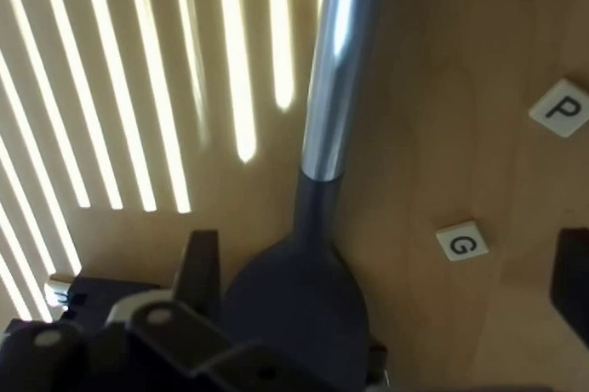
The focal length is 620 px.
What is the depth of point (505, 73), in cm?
23.3
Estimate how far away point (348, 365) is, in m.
0.32
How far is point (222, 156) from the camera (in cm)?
28.5
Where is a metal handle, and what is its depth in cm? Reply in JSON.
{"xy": [342, 31], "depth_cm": 20.6}
